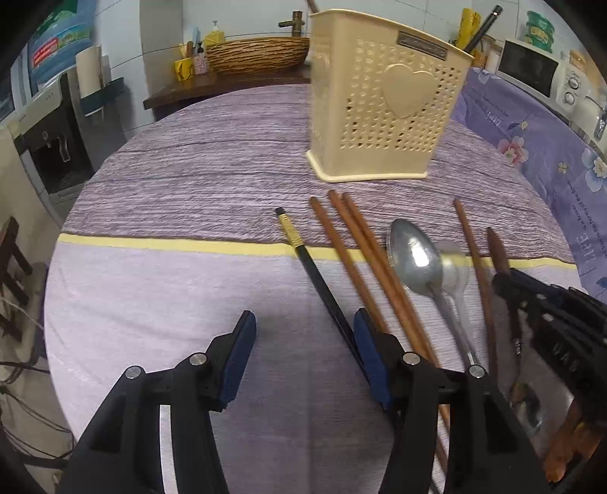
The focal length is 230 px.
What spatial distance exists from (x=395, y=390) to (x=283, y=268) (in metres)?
0.106

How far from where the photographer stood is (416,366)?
68 millimetres

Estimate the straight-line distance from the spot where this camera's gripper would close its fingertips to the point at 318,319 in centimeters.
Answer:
0.9

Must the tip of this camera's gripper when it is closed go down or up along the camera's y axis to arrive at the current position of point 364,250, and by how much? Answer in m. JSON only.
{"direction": "up", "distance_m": 0.038}

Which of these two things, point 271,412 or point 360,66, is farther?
point 360,66

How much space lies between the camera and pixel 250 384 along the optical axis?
0.107m

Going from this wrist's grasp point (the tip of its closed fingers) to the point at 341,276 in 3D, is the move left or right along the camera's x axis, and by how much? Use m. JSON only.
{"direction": "right", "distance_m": 0.024}

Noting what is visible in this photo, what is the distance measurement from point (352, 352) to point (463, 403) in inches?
2.91

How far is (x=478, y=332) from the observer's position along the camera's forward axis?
12.5 centimetres

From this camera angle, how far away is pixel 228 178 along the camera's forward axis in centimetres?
20.9

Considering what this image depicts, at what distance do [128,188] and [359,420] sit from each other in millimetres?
300

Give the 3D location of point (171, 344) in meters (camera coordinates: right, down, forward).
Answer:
(-0.079, 0.053, 0.115)

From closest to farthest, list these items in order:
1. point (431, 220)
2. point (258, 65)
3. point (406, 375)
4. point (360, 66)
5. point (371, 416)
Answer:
point (406, 375) < point (371, 416) < point (360, 66) < point (431, 220) < point (258, 65)

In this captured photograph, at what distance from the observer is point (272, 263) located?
0.503 ft

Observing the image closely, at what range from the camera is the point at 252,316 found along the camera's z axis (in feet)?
0.383

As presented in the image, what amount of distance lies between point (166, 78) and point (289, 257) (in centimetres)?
103.4

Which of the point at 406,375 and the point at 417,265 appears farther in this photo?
the point at 417,265

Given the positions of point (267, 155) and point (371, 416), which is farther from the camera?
point (267, 155)

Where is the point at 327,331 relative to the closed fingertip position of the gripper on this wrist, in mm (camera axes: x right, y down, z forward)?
(13, 9, -3)

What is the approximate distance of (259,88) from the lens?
1.458 ft

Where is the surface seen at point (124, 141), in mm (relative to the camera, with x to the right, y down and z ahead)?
(-745, -468, 660)

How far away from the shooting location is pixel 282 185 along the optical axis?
0.669 ft

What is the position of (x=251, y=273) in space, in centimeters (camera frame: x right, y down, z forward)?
(-3.4, 1.2, 14.8)

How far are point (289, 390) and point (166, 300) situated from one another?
0.095 meters

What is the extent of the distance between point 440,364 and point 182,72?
1179 mm

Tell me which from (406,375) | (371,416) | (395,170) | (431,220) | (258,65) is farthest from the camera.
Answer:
(258,65)

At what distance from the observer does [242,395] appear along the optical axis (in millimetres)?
103
